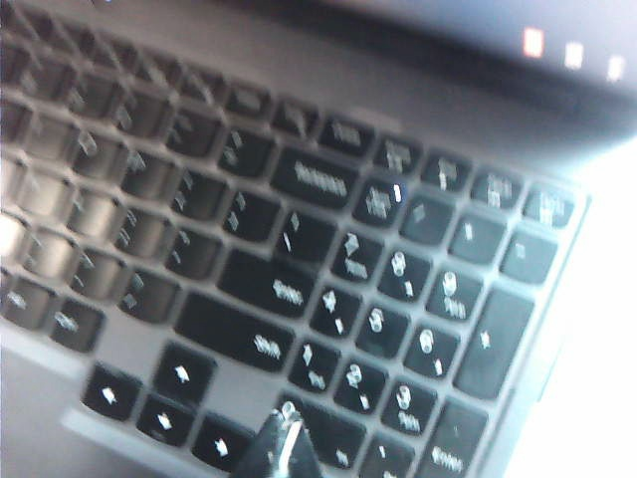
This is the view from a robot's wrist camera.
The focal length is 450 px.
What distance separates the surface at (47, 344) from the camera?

15.5 cm

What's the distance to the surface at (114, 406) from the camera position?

15.2 cm

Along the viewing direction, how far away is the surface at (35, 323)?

15.6 cm

